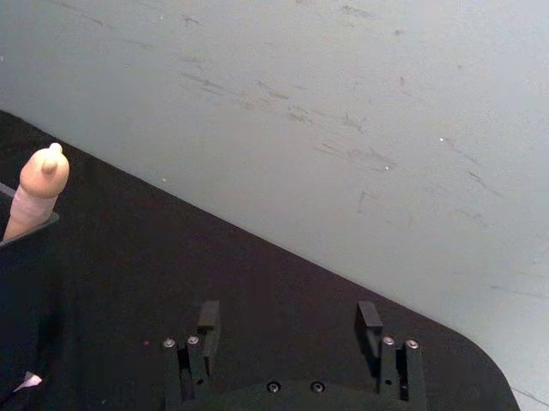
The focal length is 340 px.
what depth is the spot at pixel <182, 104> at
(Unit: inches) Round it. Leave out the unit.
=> 17
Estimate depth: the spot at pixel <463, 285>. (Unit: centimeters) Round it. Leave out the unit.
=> 41
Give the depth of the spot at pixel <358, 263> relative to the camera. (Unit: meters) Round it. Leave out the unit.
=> 0.44
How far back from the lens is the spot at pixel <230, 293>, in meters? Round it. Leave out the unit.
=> 0.36
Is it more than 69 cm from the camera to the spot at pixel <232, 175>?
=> No
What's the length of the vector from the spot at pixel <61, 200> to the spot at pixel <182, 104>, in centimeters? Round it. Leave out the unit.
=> 18
